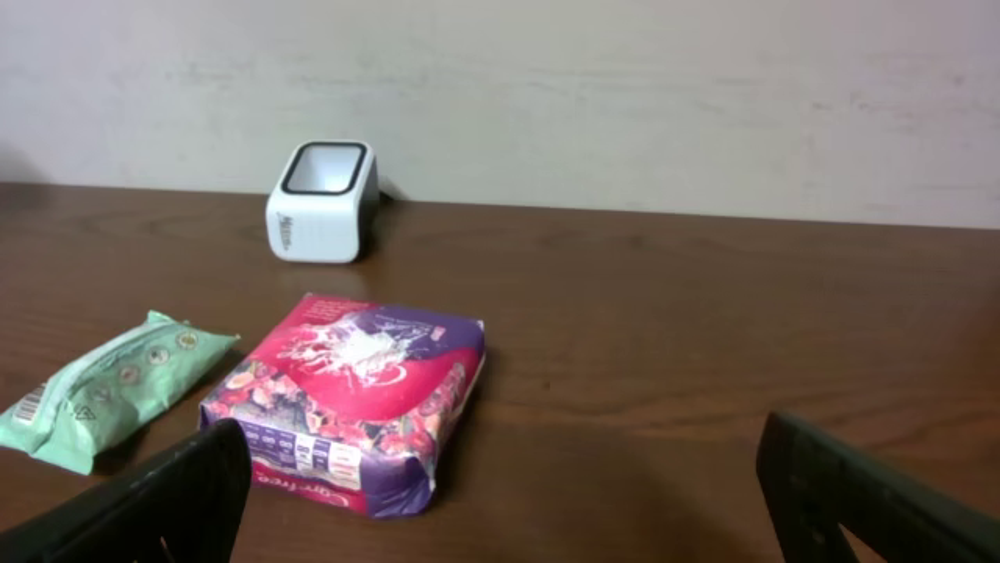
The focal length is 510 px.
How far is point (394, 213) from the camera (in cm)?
59.1
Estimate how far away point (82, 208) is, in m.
0.606
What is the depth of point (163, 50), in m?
0.554
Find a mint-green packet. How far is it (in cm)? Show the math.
Pixel: (113, 390)
Edges: (88, 353), (146, 423)
Size in the image = √((146 - 88)² + (423 - 353)²) = 91 px
Real size ≈ 5.3 cm
Depth = focal length · real size / size in the image = 510 · 5.3 / 91 = 29.7 cm
